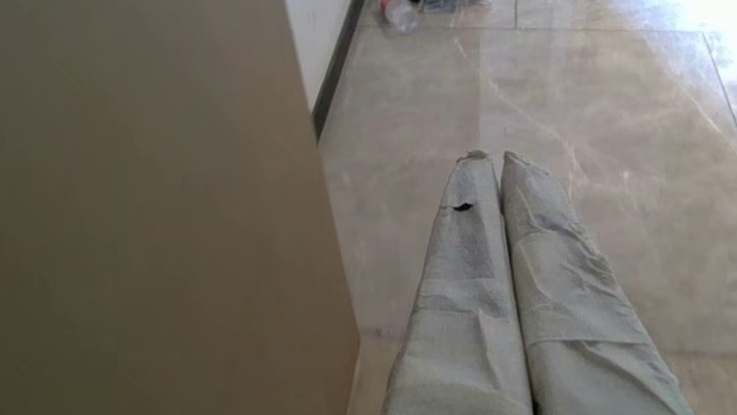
Input: What's the 3D distance pixel (401,9) to pixel (228,271)?
Output: 1.208m
Input: What's the 3D distance pixel (685,101) to pixel (112,212)?
Output: 1.196m
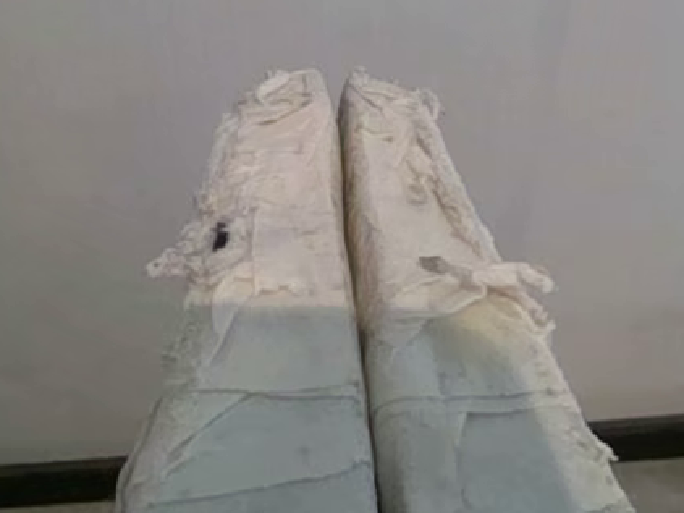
Input: What's the 3D distance pixel (657,212) to pixel (327,15)?
Output: 0.260m
Input: What's the 3D distance pixel (508,38) to pixel (57,500)?
Output: 0.516m
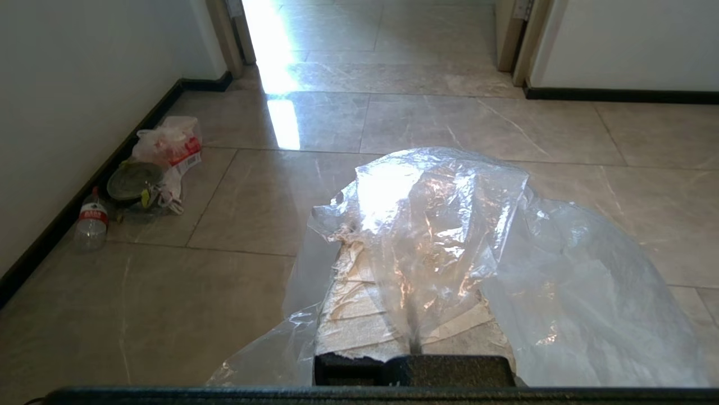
Input: What's the 3D distance pixel (280,80) to pixel (697,61)?
Output: 1.503m
Input: What's the 3D distance pixel (62,210) to pixel (132,26)?
Output: 0.641m
